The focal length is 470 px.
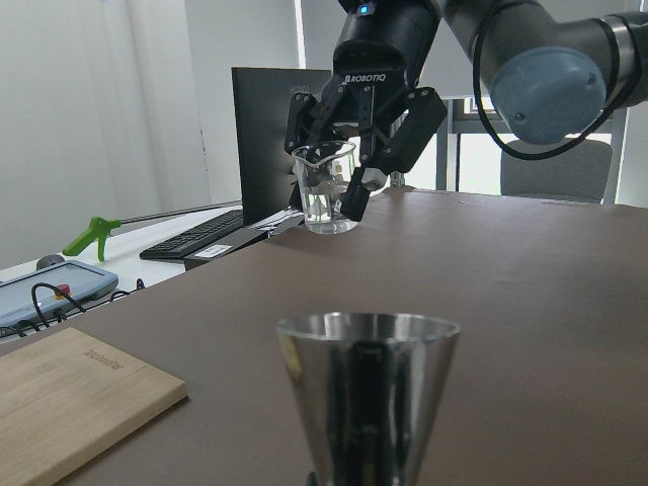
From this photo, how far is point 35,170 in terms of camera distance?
94.95 inches

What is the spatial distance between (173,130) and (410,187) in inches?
61.47

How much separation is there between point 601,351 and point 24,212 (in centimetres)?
264.3

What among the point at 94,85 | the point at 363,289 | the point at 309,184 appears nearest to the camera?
the point at 309,184

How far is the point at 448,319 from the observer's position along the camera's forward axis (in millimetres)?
619

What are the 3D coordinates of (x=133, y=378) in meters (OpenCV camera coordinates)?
(-0.204, 0.141, 0.501)

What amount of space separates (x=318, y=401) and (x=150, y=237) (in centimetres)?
142.4

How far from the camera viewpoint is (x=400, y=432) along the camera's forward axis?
0.107m

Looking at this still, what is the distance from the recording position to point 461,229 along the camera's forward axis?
3.266 ft

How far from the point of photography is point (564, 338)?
0.556m

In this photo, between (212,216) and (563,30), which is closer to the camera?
(563,30)

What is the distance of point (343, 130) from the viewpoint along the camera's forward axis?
359mm

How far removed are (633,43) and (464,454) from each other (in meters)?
0.361

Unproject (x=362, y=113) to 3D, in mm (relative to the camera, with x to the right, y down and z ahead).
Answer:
(27, -93, 334)

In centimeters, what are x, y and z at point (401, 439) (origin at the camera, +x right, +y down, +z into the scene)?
(1.8, 4.5, 10.8)

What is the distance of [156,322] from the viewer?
66.0 centimetres

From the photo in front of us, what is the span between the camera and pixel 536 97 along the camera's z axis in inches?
14.28

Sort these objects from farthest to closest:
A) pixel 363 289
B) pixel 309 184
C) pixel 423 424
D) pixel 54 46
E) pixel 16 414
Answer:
pixel 54 46 > pixel 363 289 > pixel 16 414 > pixel 309 184 > pixel 423 424

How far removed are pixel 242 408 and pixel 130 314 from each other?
1.007 feet

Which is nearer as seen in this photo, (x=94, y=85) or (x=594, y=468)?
(x=594, y=468)

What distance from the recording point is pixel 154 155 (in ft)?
8.597

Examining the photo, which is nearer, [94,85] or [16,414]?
[16,414]

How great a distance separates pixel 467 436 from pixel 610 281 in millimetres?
428
